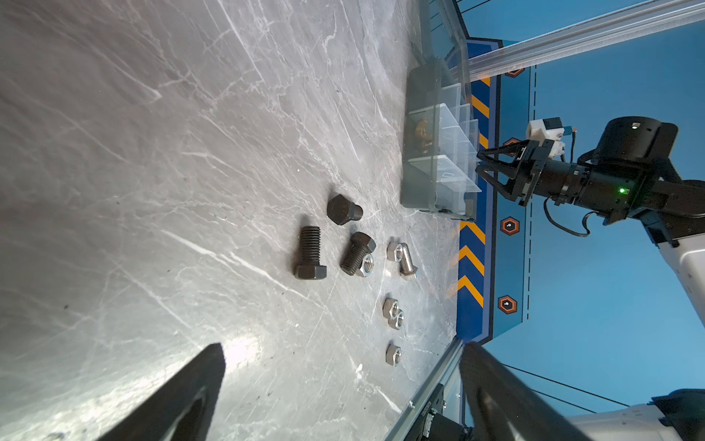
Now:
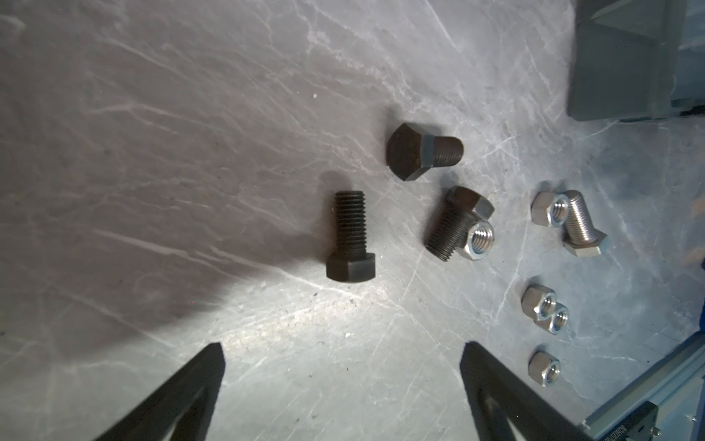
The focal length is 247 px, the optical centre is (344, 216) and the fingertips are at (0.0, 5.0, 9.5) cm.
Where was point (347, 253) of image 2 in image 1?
[311, 262]
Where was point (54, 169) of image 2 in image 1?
[150, 184]
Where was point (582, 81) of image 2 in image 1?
[405, 188]
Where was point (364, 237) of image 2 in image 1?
[319, 254]
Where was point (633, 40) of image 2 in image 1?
[422, 175]
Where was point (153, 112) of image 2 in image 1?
[217, 161]
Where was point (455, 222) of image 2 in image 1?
[358, 251]
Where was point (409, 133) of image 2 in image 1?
[343, 199]
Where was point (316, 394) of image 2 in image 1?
[273, 374]
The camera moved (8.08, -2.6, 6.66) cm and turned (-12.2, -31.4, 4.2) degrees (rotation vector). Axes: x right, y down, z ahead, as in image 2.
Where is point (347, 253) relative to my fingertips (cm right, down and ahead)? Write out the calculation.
In image 1: (311, 262)
Lens distortion: small
With the camera's turn undone = (311, 262) rotated by (12.2, 31.4, -4.2) degrees = (454, 206)
Parallax in x = 454 - 347 = 107 px
Pixels from centre = 454 - 344 = 110 px
Depth = (focal length * move right - pixels from centre * move ahead) / parallax = (247 * 8.08 - 110 * 6.66) / 107 = (1995.76 - 732.6) / 107 = 1263.16 / 107 = 11.8 cm
Right of the camera = (x - centre x) * depth / focal length = (347 - 344) * 11.8 / 247 = 0.1 cm
Down from the camera = (y - centre y) * depth / focal length = (253 - 216) * 11.8 / 247 = 1.8 cm
From the fingertips = (right, down, depth) - fingertips = (0.1, 1.8, 11.8) - (0.0, 5.0, 9.5) = (0.1, -3.2, 2.3) cm
Is that point where the fingertips would close? no
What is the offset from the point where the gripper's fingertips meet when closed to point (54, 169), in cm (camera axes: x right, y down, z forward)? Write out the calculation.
In image 1: (150, 184)
Lens distortion: small
With the camera's turn undone = (150, 184) rotated by (12.2, 31.4, -4.2) degrees = (308, 148)
Parallax in x = 308 - 54 = 254 px
Pixels from centre = 308 - 344 = -36 px
Depth = (focal length * move right - pixels from centre * move ahead) / parallax = (247 * 8.08 - (-36) * 6.66) / 254 = (1995.76 - (-239.76)) / 254 = 2235.52 / 254 = 8.8 cm
Right of the camera = (x - centre x) * depth / focal length = (54 - 344) * 8.8 / 247 = -10.3 cm
Down from the camera = (y - centre y) * depth / focal length = (169 - 216) * 8.8 / 247 = -1.7 cm
From the fingertips = (right, down, depth) - fingertips = (-10.3, -1.7, 8.8) - (0.0, 5.0, 9.5) = (-10.3, -6.7, -0.7) cm
Is that point where the fingertips would close? no
